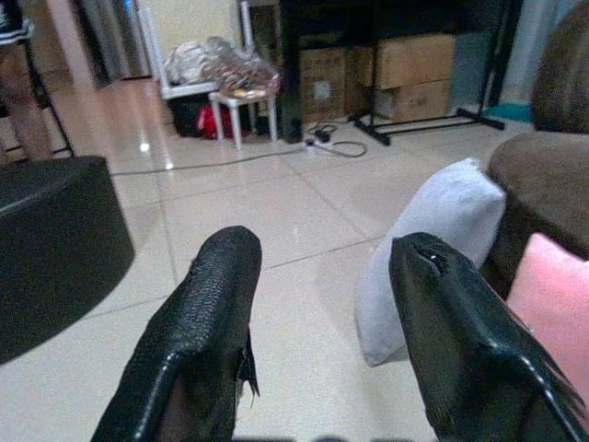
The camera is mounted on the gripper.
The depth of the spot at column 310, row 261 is 1.068 meters.
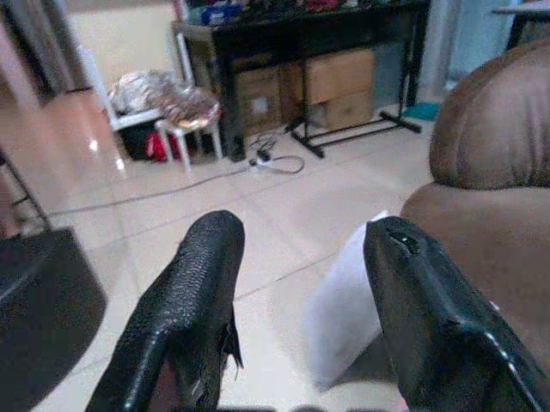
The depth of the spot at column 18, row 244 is 0.947 meters.
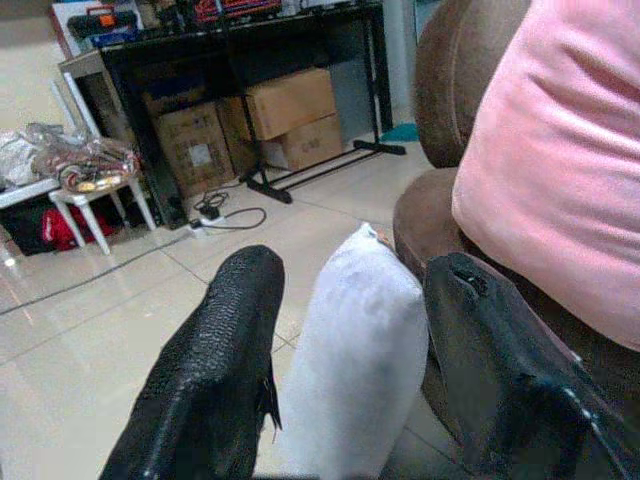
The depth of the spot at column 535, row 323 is 0.069 meters.
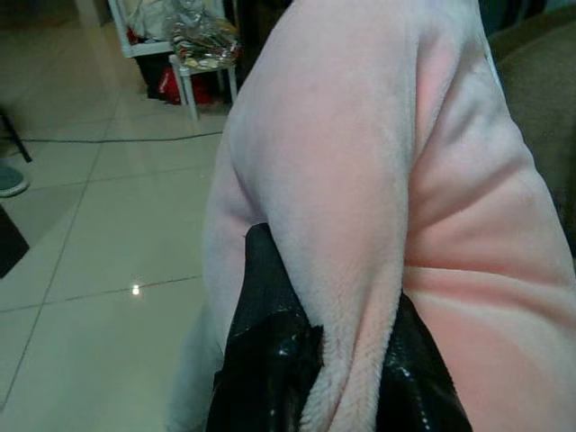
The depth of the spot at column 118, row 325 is 0.896 meters.
